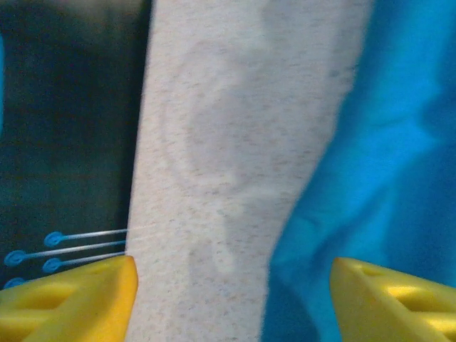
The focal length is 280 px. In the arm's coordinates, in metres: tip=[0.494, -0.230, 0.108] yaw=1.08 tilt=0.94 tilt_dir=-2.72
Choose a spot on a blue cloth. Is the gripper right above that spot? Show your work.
Blue cloth: at (377, 202)
Where the gripper would land: (344, 240)
Error right in the image ≈ 0.014 m
Error up in the image ≈ 0.020 m
Image right, in the arm's axes = (cos(yaw), sin(yaw)) = (cos(1.08), sin(1.08)) = (0.471, 0.882)
Image up, in the arm's axes = (-sin(yaw), cos(yaw)) = (-0.882, 0.471)
Move = error right × image right + error up × image up = 0.014 × (0.471, 0.882) + 0.020 × (-0.882, 0.471) = (-0.011, 0.022) m
Goal = tip + move = (0.494, -0.230) + (-0.011, 0.022) = (0.483, -0.208) m
Length of the move = √((-0.011)² + 0.022²) = 0.025 m
Lined up (within 0.02 m)? 0.025 ≥ 0.02, so no
